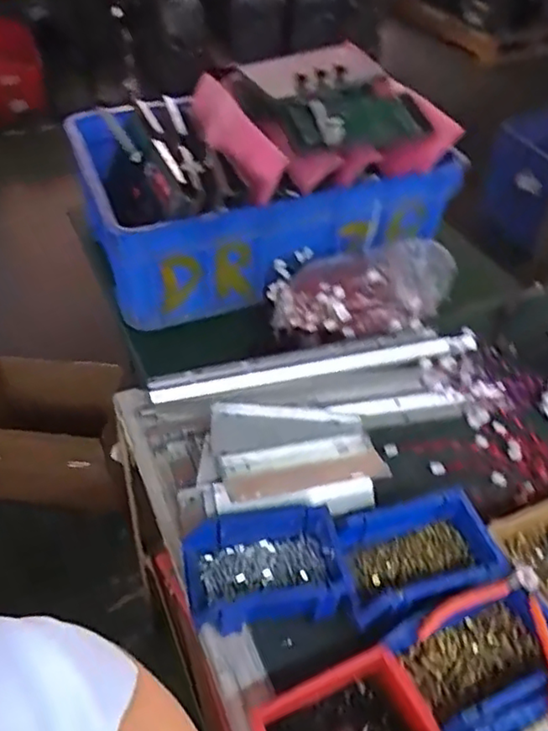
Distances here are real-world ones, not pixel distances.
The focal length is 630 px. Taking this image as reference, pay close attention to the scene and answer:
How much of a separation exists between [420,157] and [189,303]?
44.0 centimetres

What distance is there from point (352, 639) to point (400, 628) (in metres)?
0.05

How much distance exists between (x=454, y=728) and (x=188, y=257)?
0.72 metres

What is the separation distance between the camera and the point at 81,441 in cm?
141.7

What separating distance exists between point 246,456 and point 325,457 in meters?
0.09

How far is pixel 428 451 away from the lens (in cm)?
81.5

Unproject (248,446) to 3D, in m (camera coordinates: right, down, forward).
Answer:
(-0.029, 0.093, 0.710)

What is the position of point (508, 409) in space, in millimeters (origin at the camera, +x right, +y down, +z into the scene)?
(317, 60, 872)

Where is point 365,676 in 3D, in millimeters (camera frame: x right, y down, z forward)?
(89, 304, 606)

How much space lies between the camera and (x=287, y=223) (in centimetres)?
102.4

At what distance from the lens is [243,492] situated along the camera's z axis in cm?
69.5

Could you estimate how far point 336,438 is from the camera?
732mm

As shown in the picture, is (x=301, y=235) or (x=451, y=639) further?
(x=301, y=235)

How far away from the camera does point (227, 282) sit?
1.05m

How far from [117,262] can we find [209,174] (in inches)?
7.67

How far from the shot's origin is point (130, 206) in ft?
3.47

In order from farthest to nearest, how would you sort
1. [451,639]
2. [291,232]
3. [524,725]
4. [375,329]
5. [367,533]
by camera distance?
[291,232]
[375,329]
[367,533]
[451,639]
[524,725]

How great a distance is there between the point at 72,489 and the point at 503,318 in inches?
40.39

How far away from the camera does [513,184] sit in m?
2.44

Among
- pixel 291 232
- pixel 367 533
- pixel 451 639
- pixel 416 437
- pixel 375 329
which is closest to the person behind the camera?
pixel 451 639

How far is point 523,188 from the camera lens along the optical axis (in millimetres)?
2415

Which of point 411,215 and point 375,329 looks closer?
point 375,329

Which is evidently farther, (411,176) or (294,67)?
(294,67)
